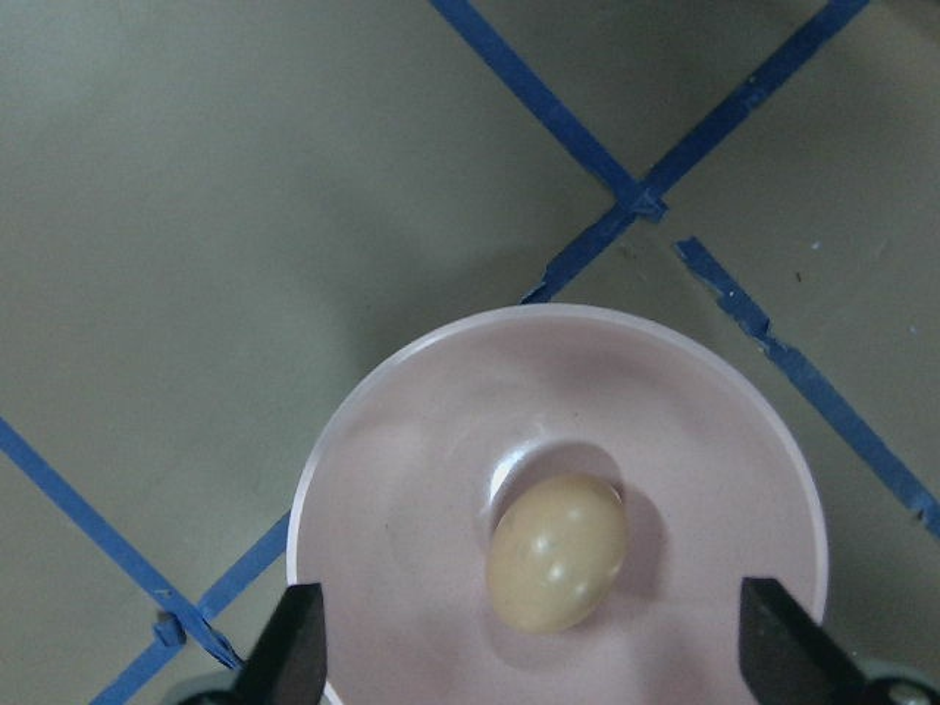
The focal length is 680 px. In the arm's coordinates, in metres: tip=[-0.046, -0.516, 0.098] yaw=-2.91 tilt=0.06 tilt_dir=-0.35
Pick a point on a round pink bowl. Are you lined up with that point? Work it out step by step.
Round pink bowl: at (510, 397)
Where the gripper would land: (523, 512)
Gap right in the image ≈ -0.005 m
Gap up in the image ≈ 0.036 m
Image right, in the arm's axes = (cos(yaw), sin(yaw)) = (cos(-2.91), sin(-2.91)) = (-0.973, -0.230)
Image up, in the arm's axes = (-sin(yaw), cos(yaw)) = (0.230, -0.973)
Move = gap right × image right + gap up × image up = -0.005 × (-0.973, -0.230) + 0.036 × (0.230, -0.973) = (0.013, -0.034) m
New position = tip + move = (-0.046, -0.516) + (0.013, -0.034) = (-0.033, -0.550) m
Distance to move = √(0.013² + (-0.034)²) = 0.036 m
Lined up (within 0.02 m)? 0.036 ≥ 0.02, so no
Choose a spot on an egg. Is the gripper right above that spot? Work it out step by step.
Egg: at (555, 554)
Where the gripper would land: (523, 512)
Gap right in the image ≈ 0.009 m
Gap up in the image ≈ -0.012 m
Image right, in the arm's axes = (cos(yaw), sin(yaw)) = (cos(-2.91), sin(-2.91)) = (-0.973, -0.230)
Image up, in the arm's axes = (-sin(yaw), cos(yaw)) = (0.230, -0.973)
Move = gap right × image right + gap up × image up = 0.009 × (-0.973, -0.230) + (-0.012) × (0.230, -0.973) = (-0.012, 0.010) m
New position = tip + move = (-0.046, -0.516) + (-0.012, 0.010) = (-0.058, -0.506) m
Distance to move = √((-0.012)² + 0.010²) = 0.016 m
Lined up (within 0.02 m)? 0.016 < 0.02, so yes
